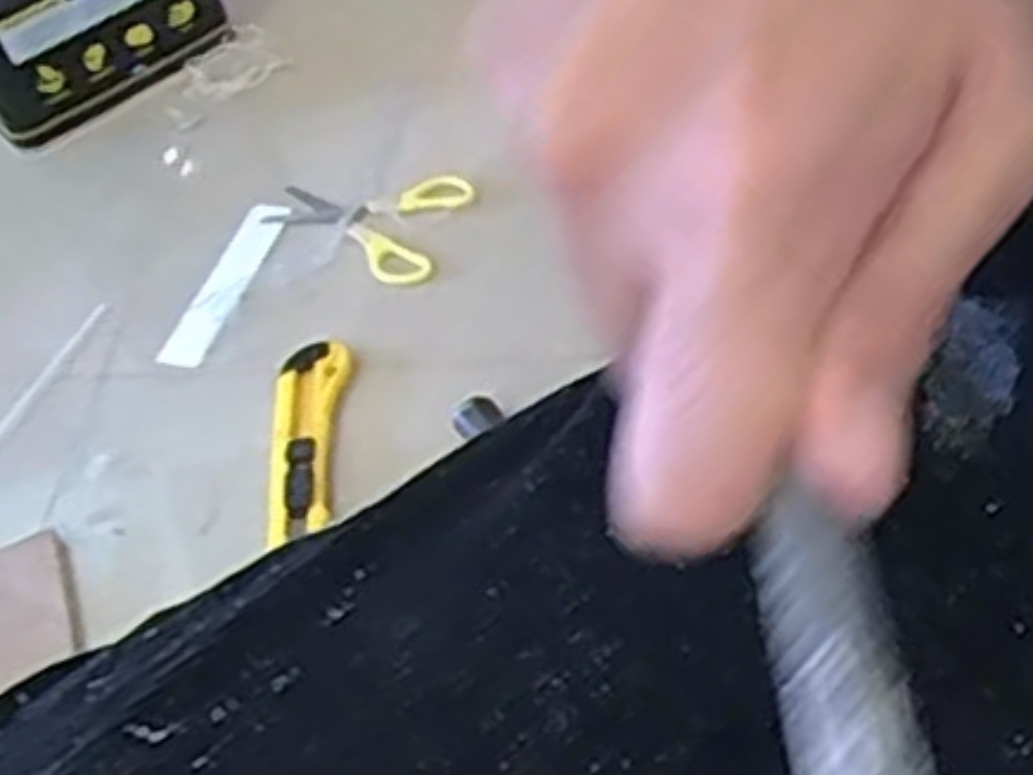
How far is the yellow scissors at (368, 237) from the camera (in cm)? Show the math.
Edges: (281, 218), (475, 202)
Actual size across the line of sight: about 11.6 cm
Size in the image = sqrt((475 - 281)^2 + (218 - 202)^2) = 195 px
Focal length: about 1390 px
Distance = focal length * actual size / size in the image = 1390 * 11.6 / 195 = 82.7 cm
